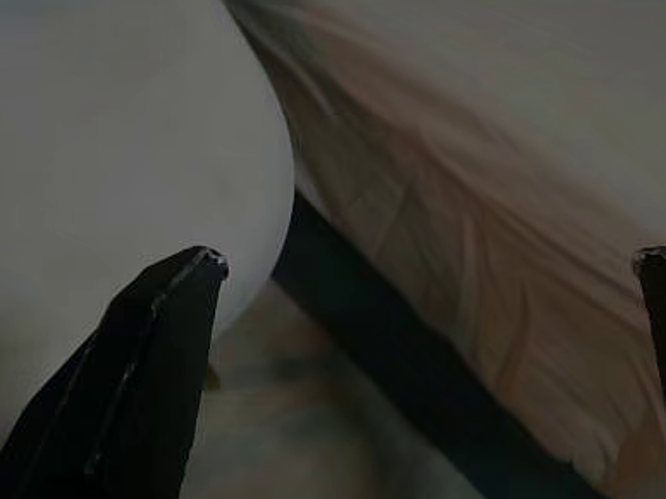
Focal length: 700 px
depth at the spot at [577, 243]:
0.490 m.
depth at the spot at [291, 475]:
0.834 m.
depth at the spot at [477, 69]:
0.521 m.
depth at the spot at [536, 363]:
0.576 m.
